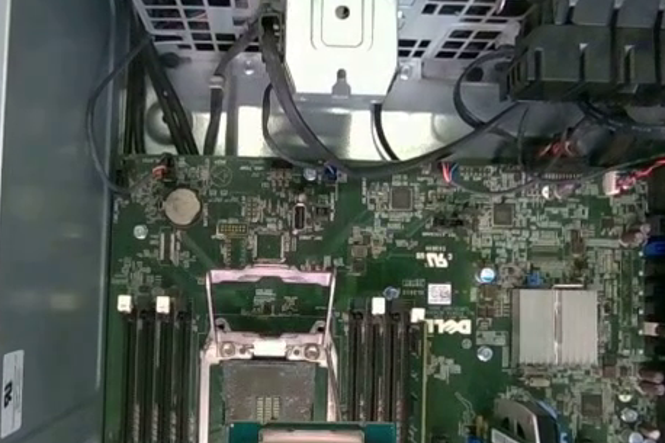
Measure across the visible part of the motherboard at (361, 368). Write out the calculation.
Physical span ≈ 29.8 cm
Edges: (106, 359), (637, 378)
Span in pixels = √((637 - 106)² + (378 - 359)²) = 531 px
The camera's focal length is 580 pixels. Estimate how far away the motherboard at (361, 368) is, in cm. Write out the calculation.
Distance from the camera = focal length · physical span / span in pixels = 580 · 29.8 / 531 = 32.5 cm
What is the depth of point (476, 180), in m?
0.327
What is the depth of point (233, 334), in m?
0.314
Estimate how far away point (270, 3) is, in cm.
27.2
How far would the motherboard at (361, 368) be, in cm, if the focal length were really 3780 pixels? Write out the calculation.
Distance from the camera = focal length · physical span / span in pixels = 3780 · 29.8 / 531 = 212.1 cm
